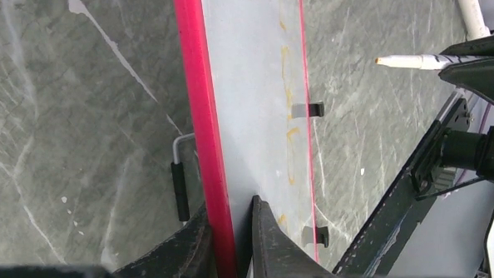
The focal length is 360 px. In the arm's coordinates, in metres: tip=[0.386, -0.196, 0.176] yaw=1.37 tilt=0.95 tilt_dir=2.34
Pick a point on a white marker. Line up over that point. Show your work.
White marker: pixel (427, 62)
Going straight down, the gripper lands at: (114, 161)
Error right in the image: about 0.159 m
Error up in the image: about 0.073 m
Image right, in the arm's axes = (cos(yaw), sin(yaw)) = (cos(1.37), sin(1.37)) = (0.199, 0.980)
Image up, in the arm's axes = (-sin(yaw), cos(yaw)) = (-0.980, 0.199)
Move = error right * image right + error up * image up = 0.159 * (0.199, 0.980) + 0.073 * (-0.980, 0.199) = (-0.040, 0.170) m
New position = tip + move = (0.386, -0.196) + (-0.040, 0.170) = (0.346, -0.026) m
Length of the move = sqrt((-0.040)^2 + 0.170^2) = 0.175 m
Lined up to begin with (within 0.02 m)? 0.175 >= 0.02, so no
